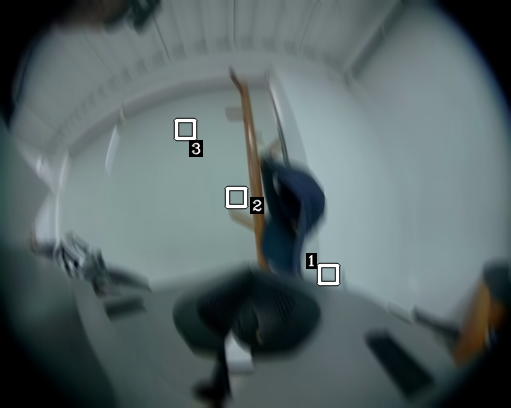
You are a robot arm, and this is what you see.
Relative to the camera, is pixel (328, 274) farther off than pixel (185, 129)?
No.

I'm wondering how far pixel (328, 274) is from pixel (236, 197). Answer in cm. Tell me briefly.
A straight line from pixel (236, 197) to pixel (328, 274) would be 75 centimeters long.

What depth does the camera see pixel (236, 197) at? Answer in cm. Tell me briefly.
Looking through the camera, pixel (236, 197) is about 80 centimeters away.

